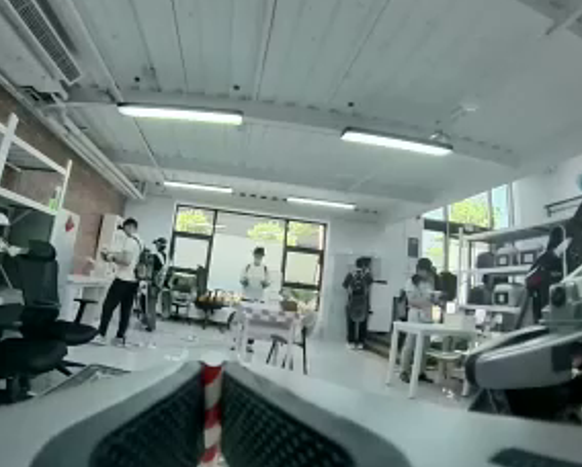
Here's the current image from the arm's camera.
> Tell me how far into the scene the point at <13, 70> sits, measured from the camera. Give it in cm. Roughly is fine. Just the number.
174
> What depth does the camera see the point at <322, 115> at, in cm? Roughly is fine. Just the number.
310
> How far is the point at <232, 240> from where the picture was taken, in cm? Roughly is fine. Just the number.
488
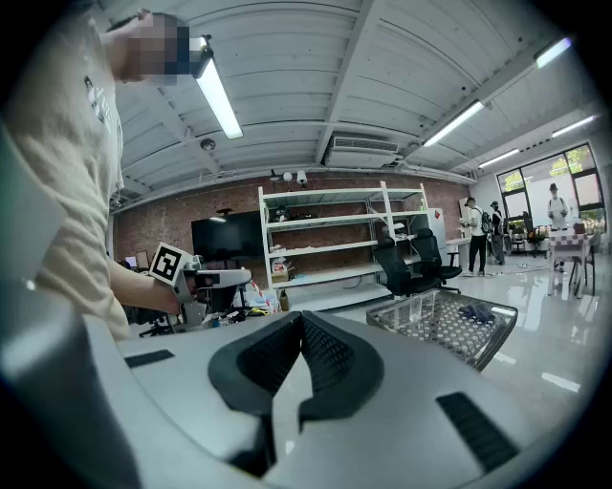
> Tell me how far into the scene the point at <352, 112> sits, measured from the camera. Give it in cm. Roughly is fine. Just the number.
158
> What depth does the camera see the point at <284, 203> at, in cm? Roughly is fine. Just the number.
241
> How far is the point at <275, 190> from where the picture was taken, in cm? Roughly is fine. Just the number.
256
